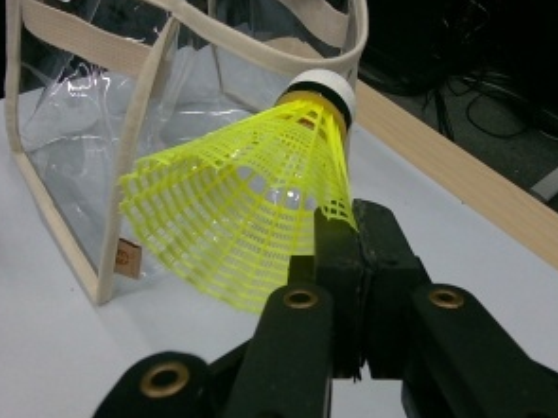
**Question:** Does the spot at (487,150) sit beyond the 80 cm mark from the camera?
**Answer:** yep

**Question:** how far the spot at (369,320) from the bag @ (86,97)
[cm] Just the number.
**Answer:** 42.8

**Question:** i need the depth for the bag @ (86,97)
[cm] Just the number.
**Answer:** 42.7

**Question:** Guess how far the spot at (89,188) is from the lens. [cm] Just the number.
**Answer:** 38.7

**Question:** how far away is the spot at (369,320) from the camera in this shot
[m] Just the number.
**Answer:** 0.079

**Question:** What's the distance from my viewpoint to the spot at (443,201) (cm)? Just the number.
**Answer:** 39.6

